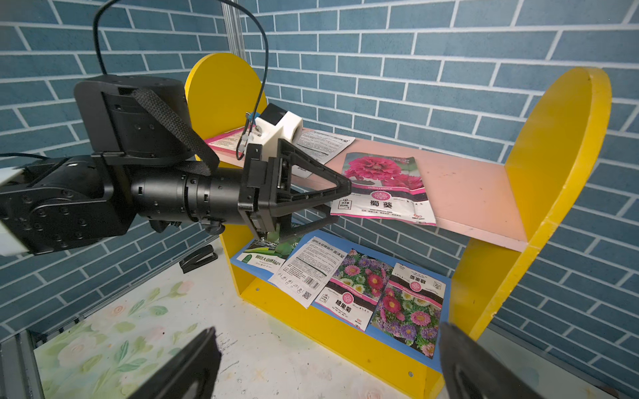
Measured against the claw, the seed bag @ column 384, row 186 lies right.
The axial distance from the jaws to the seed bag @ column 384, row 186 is 21.9 cm.
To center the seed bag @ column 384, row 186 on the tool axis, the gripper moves 8.0 cm to the right and 2.4 cm down.
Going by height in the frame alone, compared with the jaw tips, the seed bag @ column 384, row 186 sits higher.
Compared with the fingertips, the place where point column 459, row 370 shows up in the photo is lower.
